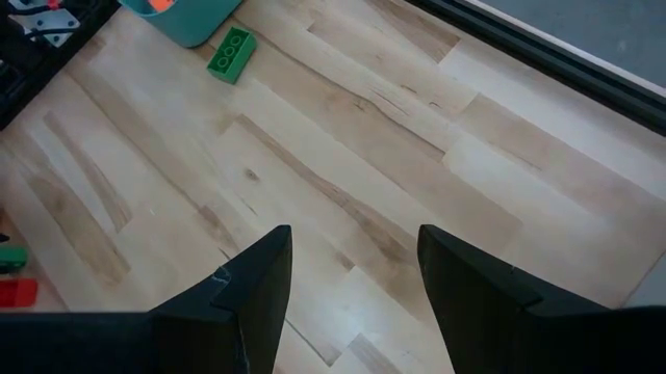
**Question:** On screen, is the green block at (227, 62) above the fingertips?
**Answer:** yes

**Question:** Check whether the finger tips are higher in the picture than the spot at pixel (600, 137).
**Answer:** no

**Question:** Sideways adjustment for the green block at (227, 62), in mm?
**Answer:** 137 to the left

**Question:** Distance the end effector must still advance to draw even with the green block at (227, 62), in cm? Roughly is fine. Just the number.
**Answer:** 34

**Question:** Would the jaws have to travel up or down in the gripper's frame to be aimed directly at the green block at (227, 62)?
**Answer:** up

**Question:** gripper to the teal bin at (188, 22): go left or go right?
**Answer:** left

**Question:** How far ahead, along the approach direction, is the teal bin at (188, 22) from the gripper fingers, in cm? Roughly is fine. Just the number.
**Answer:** 36

